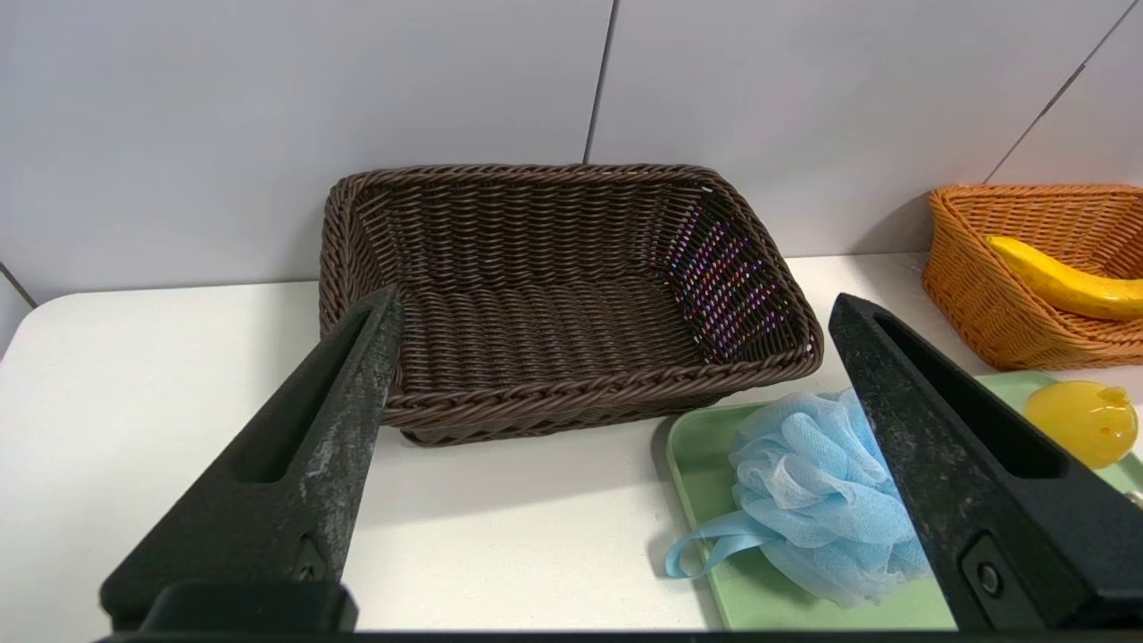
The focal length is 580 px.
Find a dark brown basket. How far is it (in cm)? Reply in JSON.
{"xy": [604, 302], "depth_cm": 47.3}
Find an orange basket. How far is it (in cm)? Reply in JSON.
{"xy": [1077, 220], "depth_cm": 59.3}
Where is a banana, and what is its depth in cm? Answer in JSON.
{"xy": [1093, 296], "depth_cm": 52.7}
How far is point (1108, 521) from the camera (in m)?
0.069
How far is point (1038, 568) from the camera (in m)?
0.068
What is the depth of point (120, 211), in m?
0.377
